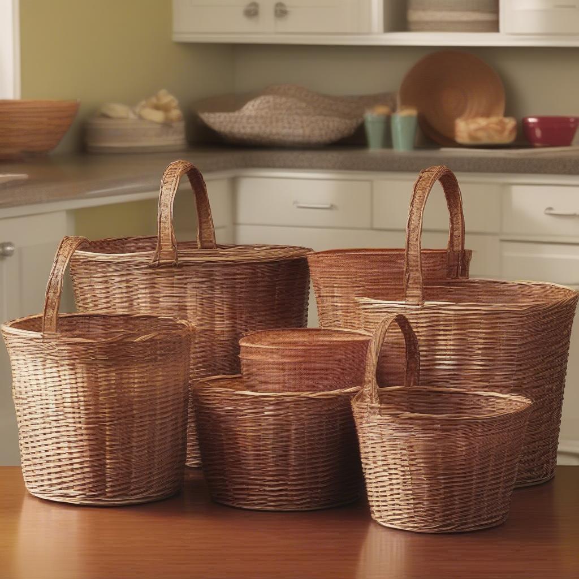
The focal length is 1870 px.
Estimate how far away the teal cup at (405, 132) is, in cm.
589.6
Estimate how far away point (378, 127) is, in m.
6.155
